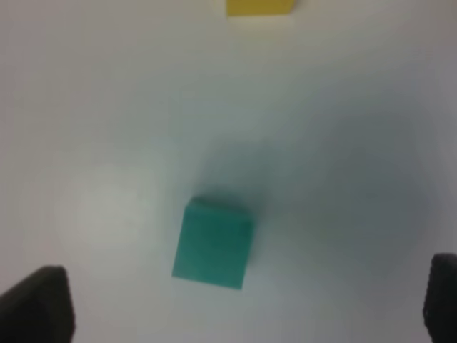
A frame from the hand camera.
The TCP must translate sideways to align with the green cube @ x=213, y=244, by 1.2 centimetres left.
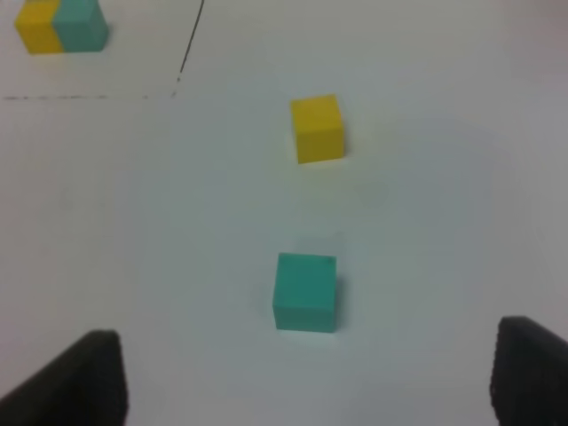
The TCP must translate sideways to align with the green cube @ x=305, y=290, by 1.2 centimetres right.
